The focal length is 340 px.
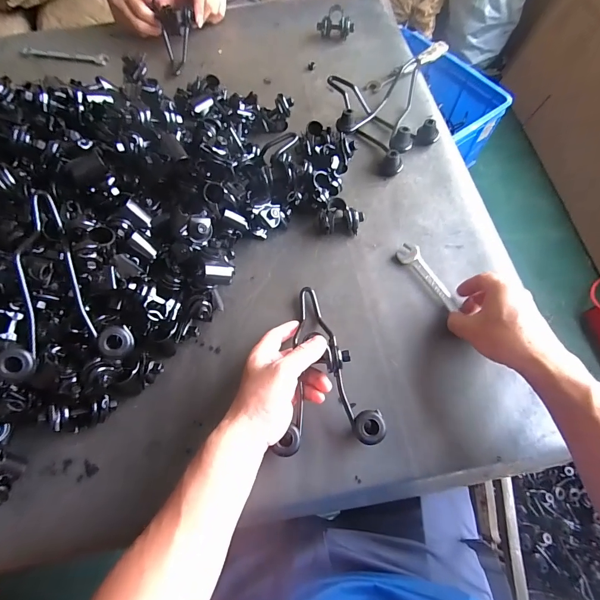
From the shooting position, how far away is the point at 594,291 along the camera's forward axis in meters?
1.177

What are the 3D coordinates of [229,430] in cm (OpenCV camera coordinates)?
(-6.2, 11.6, 30.2)

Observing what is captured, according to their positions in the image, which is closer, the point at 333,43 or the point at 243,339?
the point at 243,339

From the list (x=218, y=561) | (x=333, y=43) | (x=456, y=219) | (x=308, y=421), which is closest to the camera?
(x=218, y=561)

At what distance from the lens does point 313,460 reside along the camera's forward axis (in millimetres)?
364

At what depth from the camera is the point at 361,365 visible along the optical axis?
0.401m

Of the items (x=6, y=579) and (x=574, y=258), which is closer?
(x=6, y=579)

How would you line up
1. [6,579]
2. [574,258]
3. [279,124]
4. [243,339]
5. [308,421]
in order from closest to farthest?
[308,421] → [243,339] → [279,124] → [6,579] → [574,258]

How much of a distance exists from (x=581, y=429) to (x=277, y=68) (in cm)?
70.4

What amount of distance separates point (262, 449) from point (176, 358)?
16.7cm

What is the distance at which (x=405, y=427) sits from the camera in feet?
1.246

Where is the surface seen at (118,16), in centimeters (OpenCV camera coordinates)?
(-35.3, -55.2, 67.9)

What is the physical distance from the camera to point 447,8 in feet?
5.212

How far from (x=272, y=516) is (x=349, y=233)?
35.9 centimetres

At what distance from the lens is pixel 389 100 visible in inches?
22.90

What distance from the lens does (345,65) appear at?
637 mm

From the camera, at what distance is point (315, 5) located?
27.89 inches

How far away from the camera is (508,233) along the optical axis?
1.358 meters

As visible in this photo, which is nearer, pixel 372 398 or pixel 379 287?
pixel 372 398

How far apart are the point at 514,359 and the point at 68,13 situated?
2.052 m

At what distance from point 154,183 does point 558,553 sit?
3.824 feet

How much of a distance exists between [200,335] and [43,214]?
0.706 ft

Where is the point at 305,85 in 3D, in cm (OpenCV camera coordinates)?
(0.9, -38.4, 61.6)
